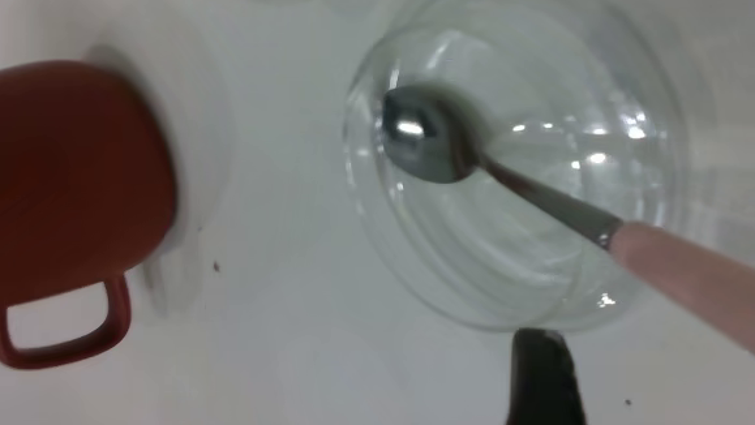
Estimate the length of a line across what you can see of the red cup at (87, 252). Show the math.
Physical size ≈ 12.4 cm
Opposite edges: (87, 64), (87, 357)
Apparent size = 357 - 64 = 293 px
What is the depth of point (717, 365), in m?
0.173
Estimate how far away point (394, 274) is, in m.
0.240
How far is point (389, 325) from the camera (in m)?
0.250
